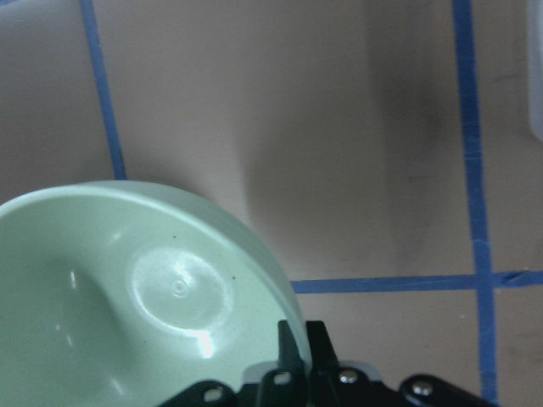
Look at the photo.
Prompt: When you look at this photo, can you tell me which of the two, the point at (x=468, y=323) or the point at (x=12, y=237), is positioned farther away from the camera that took it?
Response: I think the point at (x=468, y=323).

Prompt: Distance of the point at (x=391, y=337) from camera < 60 cm?
Response: Yes.

Prompt: How far away from the viewer does the point at (x=25, y=341) sit?
Response: Looks like 16.0 cm.

Prompt: Where along the depth axis is the point at (x=218, y=44), counting from the camera?
Response: I'd say 26.1 cm.

